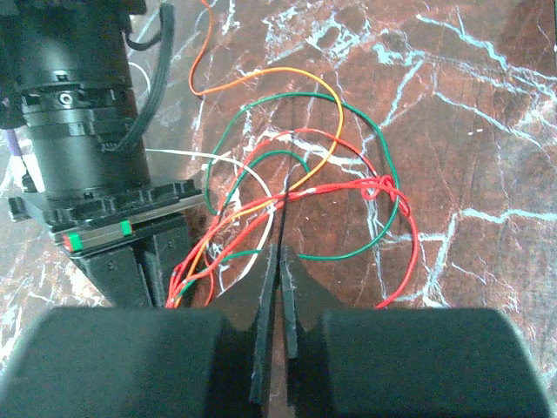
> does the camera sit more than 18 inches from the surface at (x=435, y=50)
No.
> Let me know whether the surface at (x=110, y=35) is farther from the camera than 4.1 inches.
Yes.
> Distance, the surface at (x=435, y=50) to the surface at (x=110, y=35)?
Approximately 7.1 inches.
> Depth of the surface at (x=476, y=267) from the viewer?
Approximately 5.9 inches.
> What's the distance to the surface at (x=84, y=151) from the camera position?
Approximately 6.7 inches.
